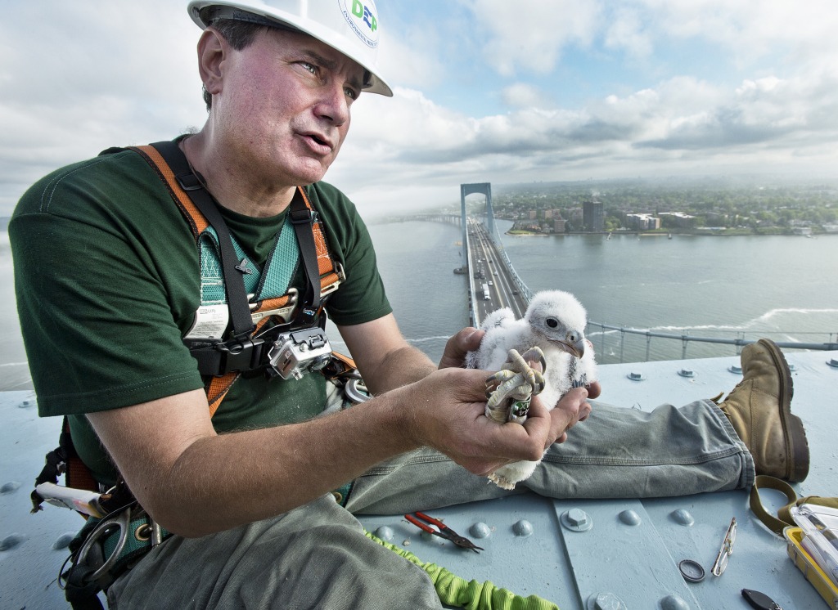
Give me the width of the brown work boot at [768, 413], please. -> 11.7 cm.
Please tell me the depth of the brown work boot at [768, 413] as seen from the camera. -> 103.3 cm.
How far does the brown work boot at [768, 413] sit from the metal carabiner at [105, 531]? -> 115.0 cm.
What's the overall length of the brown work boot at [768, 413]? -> 27.2 cm.
